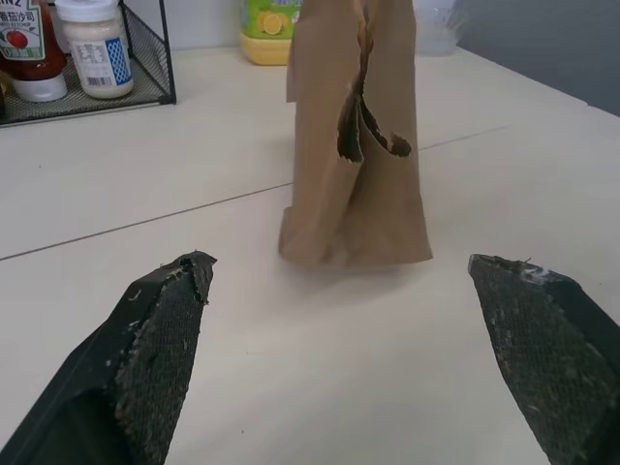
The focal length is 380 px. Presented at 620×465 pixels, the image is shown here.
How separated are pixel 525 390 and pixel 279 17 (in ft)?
1.90

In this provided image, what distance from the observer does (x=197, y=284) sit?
3.69 inches

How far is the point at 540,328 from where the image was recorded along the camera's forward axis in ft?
0.24

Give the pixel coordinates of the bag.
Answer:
(356, 145)

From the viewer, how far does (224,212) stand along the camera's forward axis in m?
0.32

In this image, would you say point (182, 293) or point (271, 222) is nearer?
point (182, 293)

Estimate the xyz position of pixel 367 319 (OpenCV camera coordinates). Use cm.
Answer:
(3.7, 5.5, 24.9)

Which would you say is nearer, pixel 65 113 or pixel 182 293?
pixel 182 293

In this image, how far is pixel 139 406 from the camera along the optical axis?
0.06 meters

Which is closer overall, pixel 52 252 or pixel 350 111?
pixel 350 111

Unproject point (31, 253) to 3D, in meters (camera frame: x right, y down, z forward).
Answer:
(-0.197, 0.013, 0.267)

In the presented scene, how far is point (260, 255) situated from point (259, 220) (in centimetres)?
4.1

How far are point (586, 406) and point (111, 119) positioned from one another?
0.47 m

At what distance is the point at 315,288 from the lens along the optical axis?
0.868ft

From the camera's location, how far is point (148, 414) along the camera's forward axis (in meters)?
0.07

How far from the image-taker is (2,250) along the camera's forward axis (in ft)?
0.87

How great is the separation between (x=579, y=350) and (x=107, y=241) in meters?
0.29

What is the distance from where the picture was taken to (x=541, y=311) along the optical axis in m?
0.07
